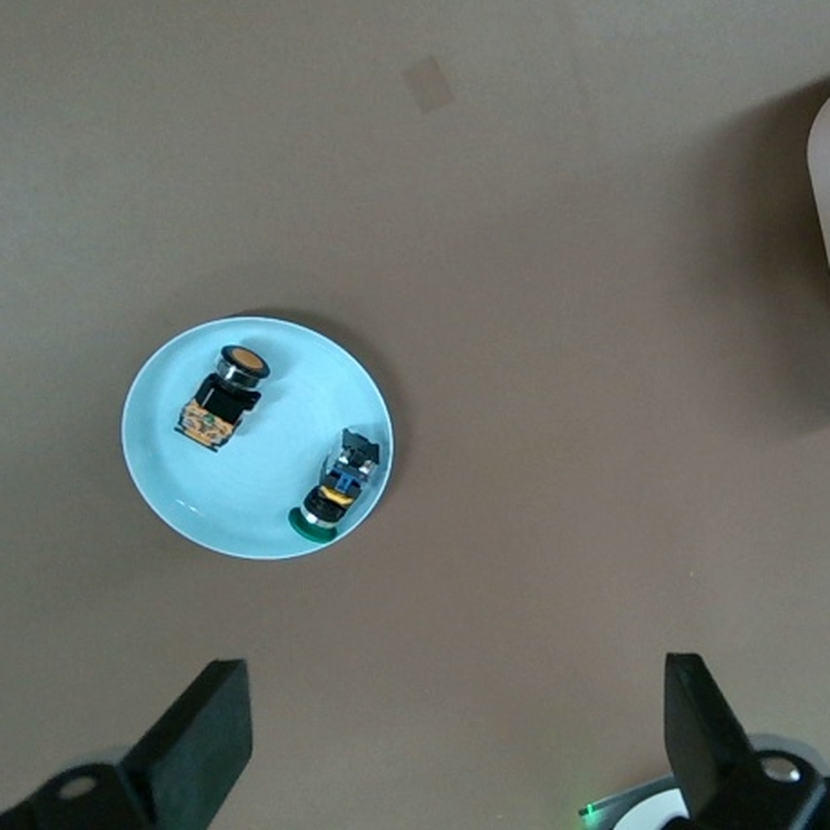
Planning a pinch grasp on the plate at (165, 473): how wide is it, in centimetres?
The plate at (165, 473): about 19 cm.
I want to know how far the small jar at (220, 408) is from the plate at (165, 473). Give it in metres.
Looks like 0.08 m.
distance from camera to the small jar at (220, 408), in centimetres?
The camera is 47 cm from the small jar at (220, 408).
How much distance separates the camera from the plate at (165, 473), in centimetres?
Depth: 51 cm.
